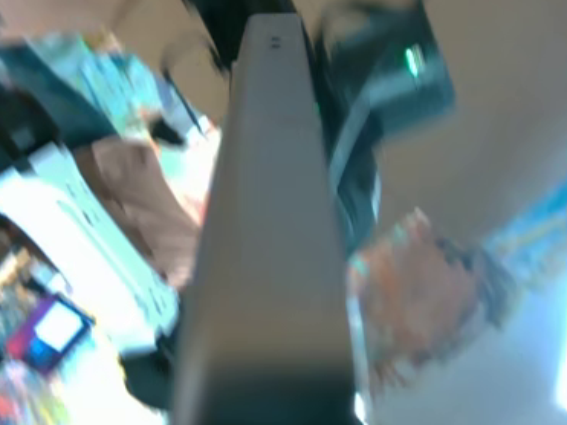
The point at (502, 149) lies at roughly 3 ft from the camera.
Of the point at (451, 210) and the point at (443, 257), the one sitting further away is the point at (443, 257).
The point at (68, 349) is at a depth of 9 ft.
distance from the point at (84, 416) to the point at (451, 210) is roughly 9 ft
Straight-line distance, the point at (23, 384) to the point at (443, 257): 8 ft.
